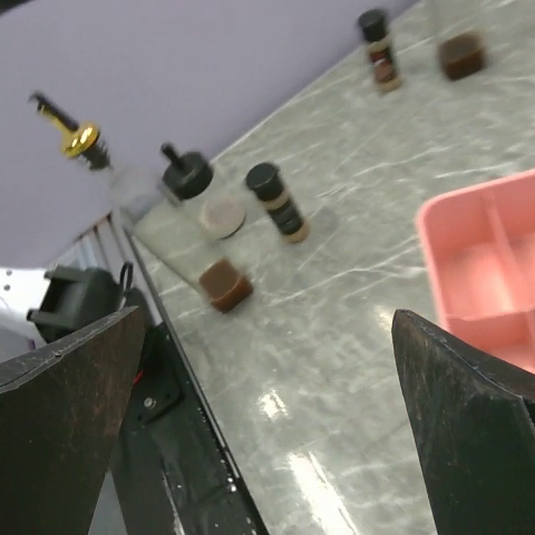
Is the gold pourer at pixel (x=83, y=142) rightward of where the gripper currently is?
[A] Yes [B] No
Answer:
B
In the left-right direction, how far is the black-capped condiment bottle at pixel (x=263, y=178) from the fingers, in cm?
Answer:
Left by 1.6 cm.
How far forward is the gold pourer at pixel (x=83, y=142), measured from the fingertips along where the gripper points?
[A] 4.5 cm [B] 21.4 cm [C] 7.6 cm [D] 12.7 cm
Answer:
B
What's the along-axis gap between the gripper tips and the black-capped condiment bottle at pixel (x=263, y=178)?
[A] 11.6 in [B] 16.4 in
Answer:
A
